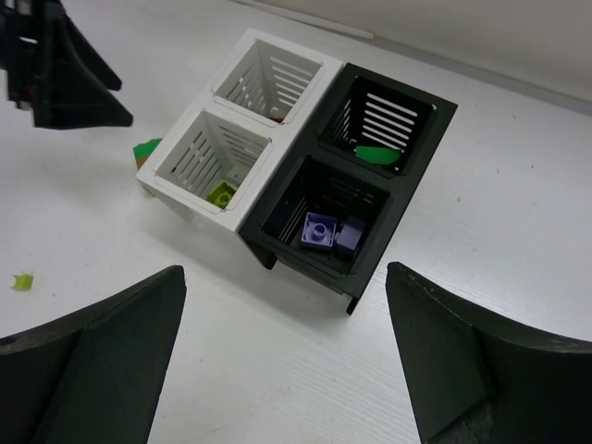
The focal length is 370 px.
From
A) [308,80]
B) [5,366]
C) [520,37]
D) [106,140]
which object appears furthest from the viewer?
[106,140]

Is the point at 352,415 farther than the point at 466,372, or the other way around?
the point at 352,415

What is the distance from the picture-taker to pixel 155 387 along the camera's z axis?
0.117 metres

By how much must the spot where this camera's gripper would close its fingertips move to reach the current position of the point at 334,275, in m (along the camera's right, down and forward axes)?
(0.032, 0.018, 0.120)

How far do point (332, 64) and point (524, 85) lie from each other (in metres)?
0.293

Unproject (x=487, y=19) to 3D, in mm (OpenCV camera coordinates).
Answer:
(228, -246, 435)

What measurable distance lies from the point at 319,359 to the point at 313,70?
0.287 meters

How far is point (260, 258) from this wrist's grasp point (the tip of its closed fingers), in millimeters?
224

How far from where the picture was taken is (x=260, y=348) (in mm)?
383

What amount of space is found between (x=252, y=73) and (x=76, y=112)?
0.170 m

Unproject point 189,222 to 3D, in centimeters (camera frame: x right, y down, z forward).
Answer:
(-13.0, -0.3, 43.8)

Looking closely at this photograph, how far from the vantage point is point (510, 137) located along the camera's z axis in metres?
0.438

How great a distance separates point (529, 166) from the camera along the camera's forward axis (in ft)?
1.388

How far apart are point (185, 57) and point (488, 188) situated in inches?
17.53

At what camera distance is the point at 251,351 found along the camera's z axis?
38.3cm

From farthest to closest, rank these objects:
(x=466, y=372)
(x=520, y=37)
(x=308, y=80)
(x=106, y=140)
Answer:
1. (x=106, y=140)
2. (x=520, y=37)
3. (x=308, y=80)
4. (x=466, y=372)

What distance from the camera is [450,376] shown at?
0.087 metres

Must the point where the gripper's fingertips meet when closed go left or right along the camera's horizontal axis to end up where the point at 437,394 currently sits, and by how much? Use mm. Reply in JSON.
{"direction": "right", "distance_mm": 42}

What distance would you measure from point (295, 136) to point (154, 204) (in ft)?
0.746

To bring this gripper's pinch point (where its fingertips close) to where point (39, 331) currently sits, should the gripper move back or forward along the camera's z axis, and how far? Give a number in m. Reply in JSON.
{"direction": "back", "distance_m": 0.066}

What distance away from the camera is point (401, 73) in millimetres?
483

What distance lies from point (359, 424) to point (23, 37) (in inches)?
17.40

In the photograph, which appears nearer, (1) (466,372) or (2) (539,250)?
(1) (466,372)

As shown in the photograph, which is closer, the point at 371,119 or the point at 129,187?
the point at 371,119

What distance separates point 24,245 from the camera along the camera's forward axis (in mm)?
448

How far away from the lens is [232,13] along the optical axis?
0.548 m

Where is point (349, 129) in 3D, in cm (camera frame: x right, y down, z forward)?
(5.4, -10.1, 38.8)
